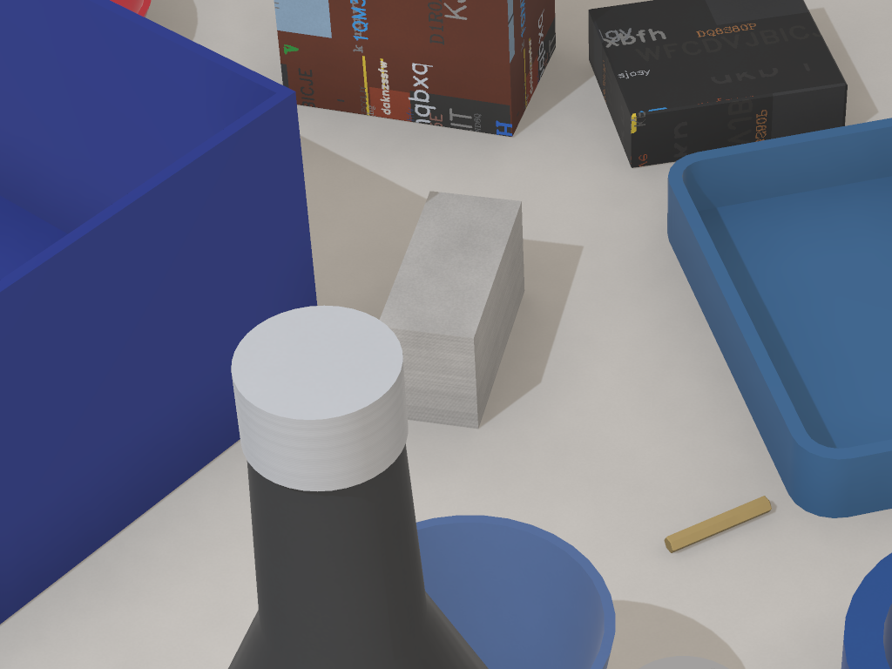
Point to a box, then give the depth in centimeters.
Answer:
(712, 74), 98.7 centimeters

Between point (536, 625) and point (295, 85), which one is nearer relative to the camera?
point (536, 625)

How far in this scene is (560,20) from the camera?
3.488ft

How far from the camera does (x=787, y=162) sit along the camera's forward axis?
95.6 centimetres

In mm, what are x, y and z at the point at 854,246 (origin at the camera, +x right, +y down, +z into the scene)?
(147, -31, 941)

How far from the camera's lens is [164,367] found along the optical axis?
835 mm

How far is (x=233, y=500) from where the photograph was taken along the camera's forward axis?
0.862 metres

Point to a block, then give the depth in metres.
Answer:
[456,304], 0.869 metres

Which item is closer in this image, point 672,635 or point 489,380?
point 672,635

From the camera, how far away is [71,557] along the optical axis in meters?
0.839

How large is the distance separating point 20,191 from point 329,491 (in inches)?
21.31

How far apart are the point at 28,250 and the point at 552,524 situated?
239 mm

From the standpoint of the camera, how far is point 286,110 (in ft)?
2.719

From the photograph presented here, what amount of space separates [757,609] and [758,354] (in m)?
0.093

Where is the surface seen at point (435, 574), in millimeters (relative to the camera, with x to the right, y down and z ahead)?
(-3, 69, 750)

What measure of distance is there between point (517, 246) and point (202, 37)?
0.712 feet

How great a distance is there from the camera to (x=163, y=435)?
850 mm

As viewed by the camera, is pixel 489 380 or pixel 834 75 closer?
pixel 489 380

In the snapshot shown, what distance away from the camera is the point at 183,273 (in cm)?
82.2
